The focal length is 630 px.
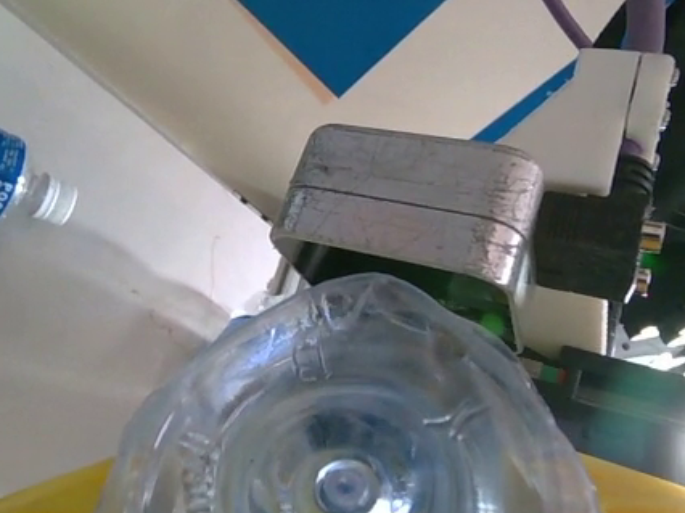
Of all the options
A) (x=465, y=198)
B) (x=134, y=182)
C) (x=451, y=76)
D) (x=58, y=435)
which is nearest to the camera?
(x=465, y=198)

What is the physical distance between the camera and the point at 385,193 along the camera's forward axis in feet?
0.330

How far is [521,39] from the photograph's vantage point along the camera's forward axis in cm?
58.4

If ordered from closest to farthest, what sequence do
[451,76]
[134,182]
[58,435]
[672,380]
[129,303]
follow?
[672,380]
[58,435]
[129,303]
[134,182]
[451,76]

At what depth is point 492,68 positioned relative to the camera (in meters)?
0.605

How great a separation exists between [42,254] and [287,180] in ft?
1.040

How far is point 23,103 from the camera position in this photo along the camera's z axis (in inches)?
20.08

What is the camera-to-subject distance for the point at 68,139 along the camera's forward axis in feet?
1.722

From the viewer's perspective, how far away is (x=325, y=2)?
23.12 inches

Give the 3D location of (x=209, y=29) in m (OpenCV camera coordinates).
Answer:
(-0.131, -0.225, 0.619)

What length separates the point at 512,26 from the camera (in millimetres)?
578

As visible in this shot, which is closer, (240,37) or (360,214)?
(360,214)

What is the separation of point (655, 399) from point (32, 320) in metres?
0.395

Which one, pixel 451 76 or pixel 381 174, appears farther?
pixel 451 76

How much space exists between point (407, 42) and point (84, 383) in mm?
413

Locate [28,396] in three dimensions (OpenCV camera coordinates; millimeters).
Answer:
(-196, 87, 393)

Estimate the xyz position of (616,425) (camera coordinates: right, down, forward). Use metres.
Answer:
(0.058, 0.036, 0.135)

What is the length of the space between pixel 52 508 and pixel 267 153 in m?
0.644

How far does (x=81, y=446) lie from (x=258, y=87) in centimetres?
39.3

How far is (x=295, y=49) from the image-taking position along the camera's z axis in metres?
0.620

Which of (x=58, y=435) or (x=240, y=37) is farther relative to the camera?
(x=240, y=37)

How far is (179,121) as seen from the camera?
2.251 ft

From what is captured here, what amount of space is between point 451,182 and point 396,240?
0.041 feet
